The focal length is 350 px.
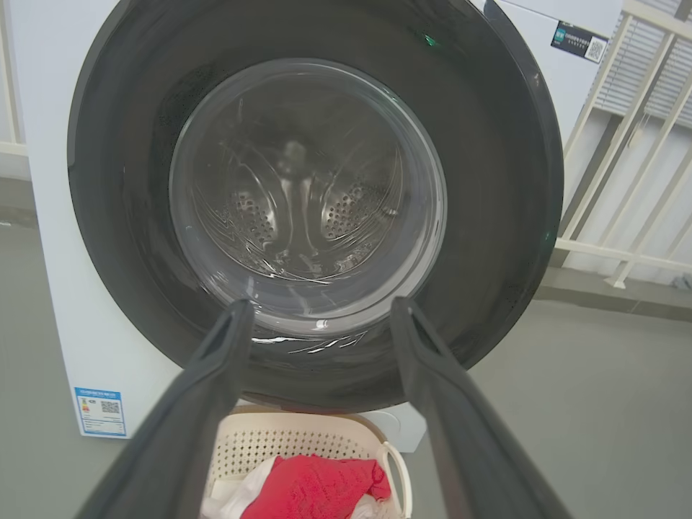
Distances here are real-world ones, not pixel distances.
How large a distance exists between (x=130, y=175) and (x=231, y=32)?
0.18 meters

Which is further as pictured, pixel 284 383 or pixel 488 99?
pixel 284 383

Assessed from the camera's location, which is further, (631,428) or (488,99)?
(631,428)

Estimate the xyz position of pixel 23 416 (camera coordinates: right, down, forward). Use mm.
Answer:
(-591, 287, 575)

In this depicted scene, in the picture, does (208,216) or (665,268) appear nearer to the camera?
(208,216)

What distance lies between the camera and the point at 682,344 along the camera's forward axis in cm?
148.5

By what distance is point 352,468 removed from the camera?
505mm

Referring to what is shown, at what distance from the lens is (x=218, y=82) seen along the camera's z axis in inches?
14.08

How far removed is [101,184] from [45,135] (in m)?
0.09

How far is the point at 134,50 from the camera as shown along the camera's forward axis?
0.31m

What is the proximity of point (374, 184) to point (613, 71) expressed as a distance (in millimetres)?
1404

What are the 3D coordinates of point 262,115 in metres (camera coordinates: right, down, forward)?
(-0.094, -0.161, 0.397)

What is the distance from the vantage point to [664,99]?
1.36 metres

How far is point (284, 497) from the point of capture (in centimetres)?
45.9

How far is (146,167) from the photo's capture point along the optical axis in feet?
1.24

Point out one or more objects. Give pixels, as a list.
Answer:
- glass [306, 187]

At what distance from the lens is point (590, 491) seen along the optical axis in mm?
731

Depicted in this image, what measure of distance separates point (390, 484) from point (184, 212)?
0.48m
